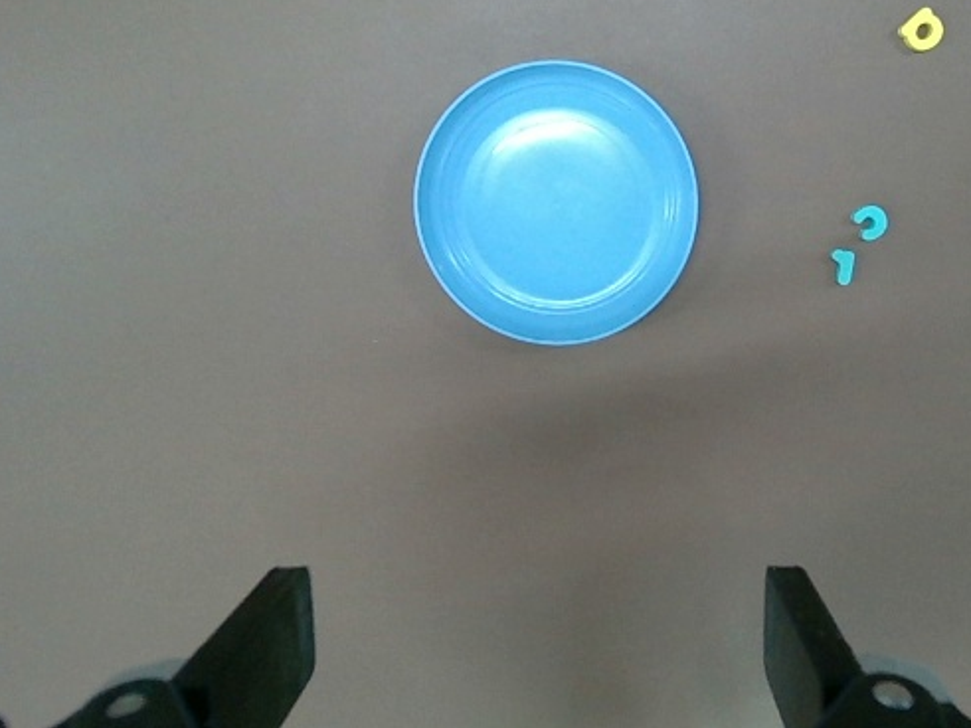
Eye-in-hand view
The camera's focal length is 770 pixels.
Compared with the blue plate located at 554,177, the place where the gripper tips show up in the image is lower.
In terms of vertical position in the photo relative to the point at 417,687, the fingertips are further up.
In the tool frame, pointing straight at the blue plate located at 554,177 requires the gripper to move up.
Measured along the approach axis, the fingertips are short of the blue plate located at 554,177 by 15.5 inches.
